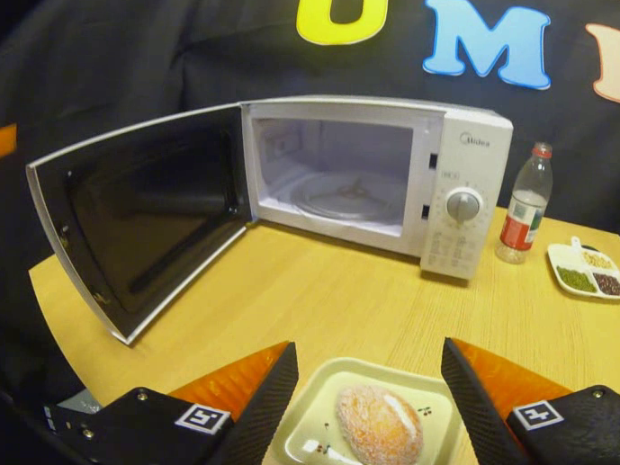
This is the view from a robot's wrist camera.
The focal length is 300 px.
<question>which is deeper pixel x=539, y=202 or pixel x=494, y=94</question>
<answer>Pixel x=494, y=94</answer>
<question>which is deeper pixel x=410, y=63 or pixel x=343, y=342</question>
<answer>Pixel x=410, y=63</answer>
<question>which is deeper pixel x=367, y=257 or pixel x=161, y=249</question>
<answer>Pixel x=367, y=257</answer>
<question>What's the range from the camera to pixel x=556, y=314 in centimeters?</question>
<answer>26.9 centimetres</answer>
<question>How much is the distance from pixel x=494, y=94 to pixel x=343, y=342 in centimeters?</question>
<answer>71.8 centimetres</answer>
